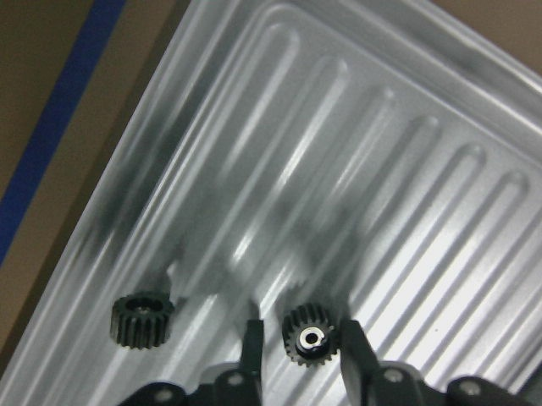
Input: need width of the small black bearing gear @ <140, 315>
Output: 0.8 inches
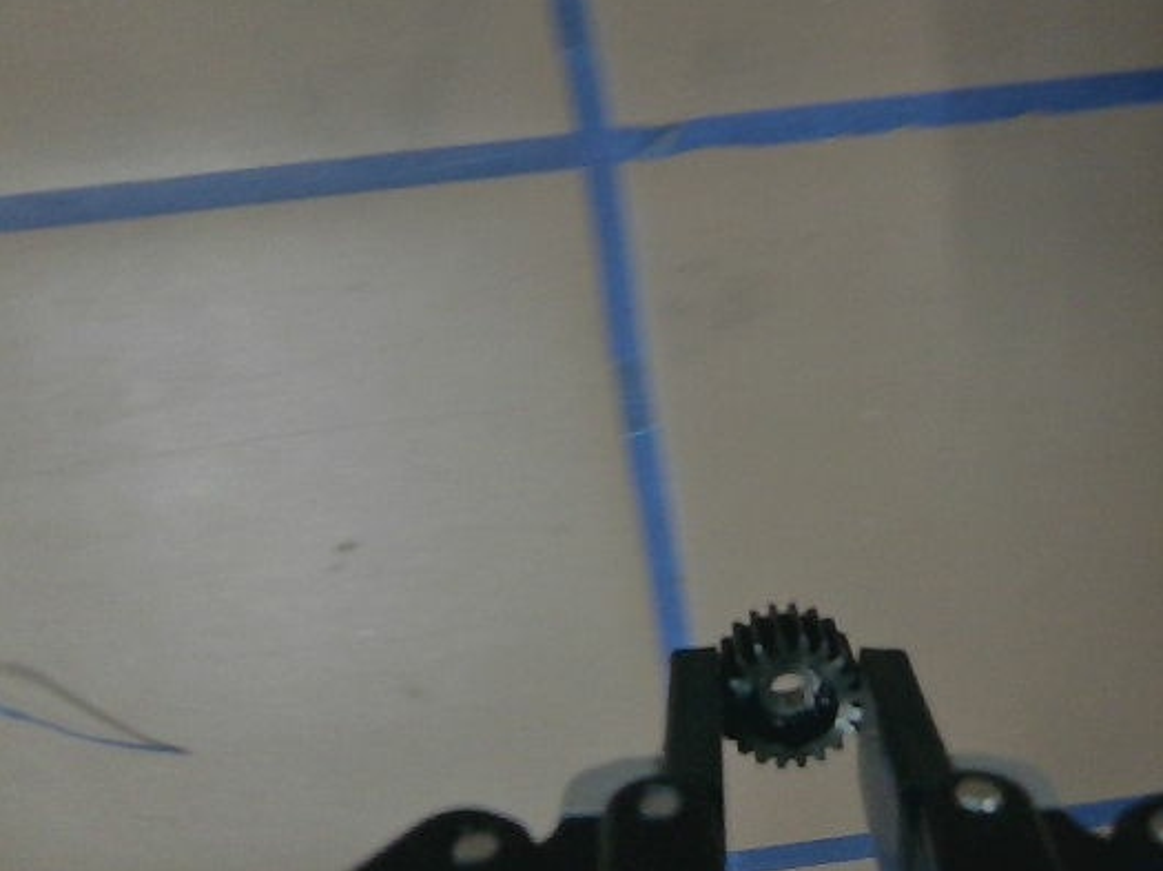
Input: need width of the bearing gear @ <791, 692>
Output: 0.8 inches
